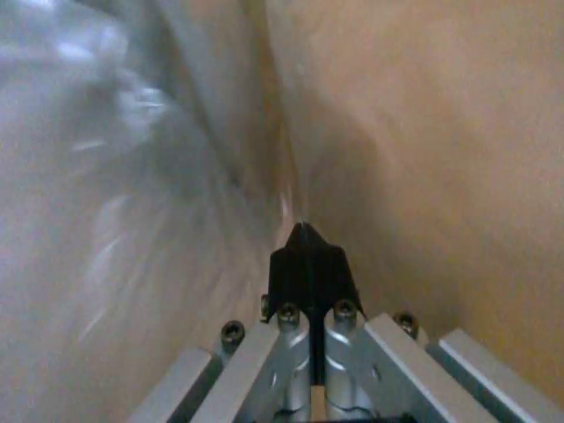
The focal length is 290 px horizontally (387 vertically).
How far off is the surface at 329,260 from whoever took this picture? 11.1 centimeters.
